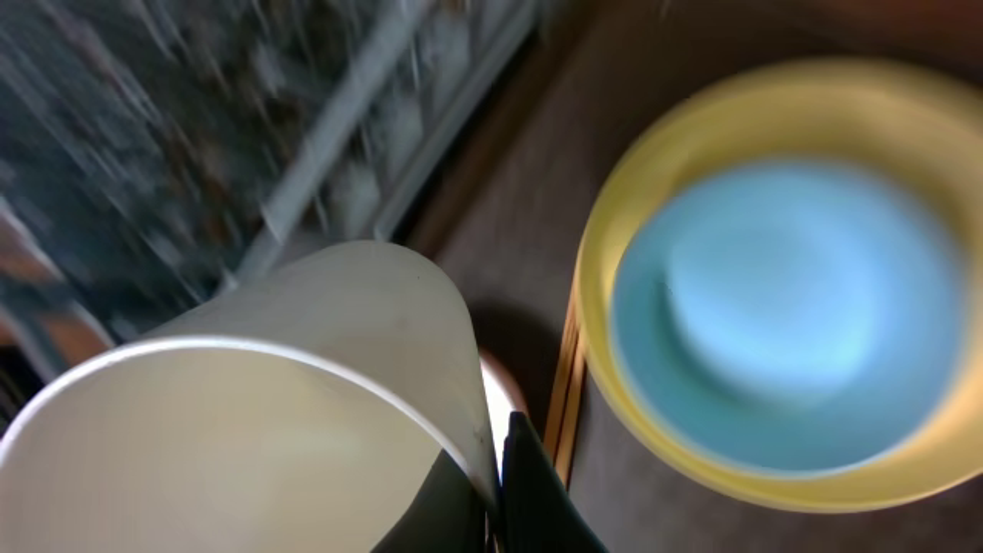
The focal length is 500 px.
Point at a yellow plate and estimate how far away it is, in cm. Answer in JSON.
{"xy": [879, 114], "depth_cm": 20.8}
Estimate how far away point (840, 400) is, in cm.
22.0
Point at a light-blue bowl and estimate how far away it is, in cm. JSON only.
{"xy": [790, 314], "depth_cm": 22.8}
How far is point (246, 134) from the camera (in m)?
0.343
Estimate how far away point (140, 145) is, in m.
0.378
